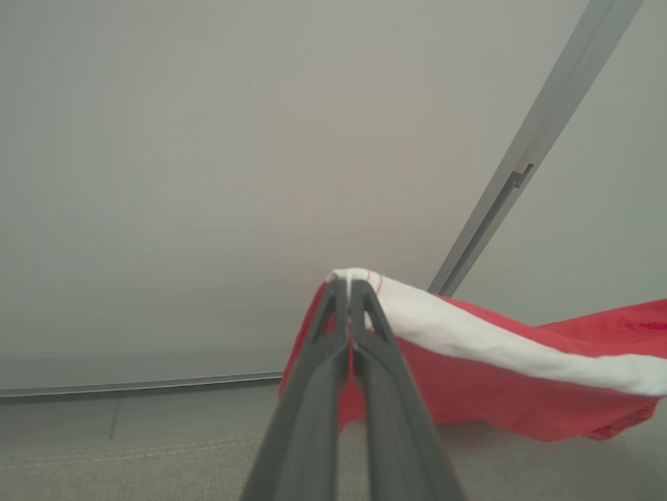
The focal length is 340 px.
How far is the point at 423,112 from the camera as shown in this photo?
1.098ft

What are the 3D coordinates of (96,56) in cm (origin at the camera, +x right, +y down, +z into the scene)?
(-17.2, -14.2, 25.6)

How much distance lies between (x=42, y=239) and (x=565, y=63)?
529mm

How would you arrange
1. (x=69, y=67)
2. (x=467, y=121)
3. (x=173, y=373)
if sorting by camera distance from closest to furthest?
1. (x=69, y=67)
2. (x=467, y=121)
3. (x=173, y=373)

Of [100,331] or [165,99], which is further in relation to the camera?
[100,331]

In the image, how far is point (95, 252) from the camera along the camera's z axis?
35.1 centimetres

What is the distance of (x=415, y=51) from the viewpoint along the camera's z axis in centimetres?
29.7

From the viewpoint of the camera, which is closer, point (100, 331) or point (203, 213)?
point (203, 213)

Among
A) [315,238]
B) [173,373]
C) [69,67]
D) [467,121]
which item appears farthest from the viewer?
[173,373]

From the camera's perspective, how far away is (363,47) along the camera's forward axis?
0.950 ft

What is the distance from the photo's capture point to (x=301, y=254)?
42.2 cm

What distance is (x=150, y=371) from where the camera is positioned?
48.2cm

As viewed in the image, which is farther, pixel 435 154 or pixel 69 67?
pixel 435 154

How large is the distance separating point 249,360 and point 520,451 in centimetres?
38.6

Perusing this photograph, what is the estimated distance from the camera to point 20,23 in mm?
233

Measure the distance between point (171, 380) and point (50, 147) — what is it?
0.35m

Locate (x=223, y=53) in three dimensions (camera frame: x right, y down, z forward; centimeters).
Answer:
(-8.6, -15.5, 27.6)

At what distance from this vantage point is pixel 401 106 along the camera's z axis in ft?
1.08

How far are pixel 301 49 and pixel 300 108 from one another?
0.05 m

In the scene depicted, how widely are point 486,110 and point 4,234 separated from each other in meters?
0.47

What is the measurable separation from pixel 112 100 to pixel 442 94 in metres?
0.28

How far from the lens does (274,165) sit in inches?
13.55

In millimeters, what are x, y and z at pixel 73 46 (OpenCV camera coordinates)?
(-185, -145, 249)
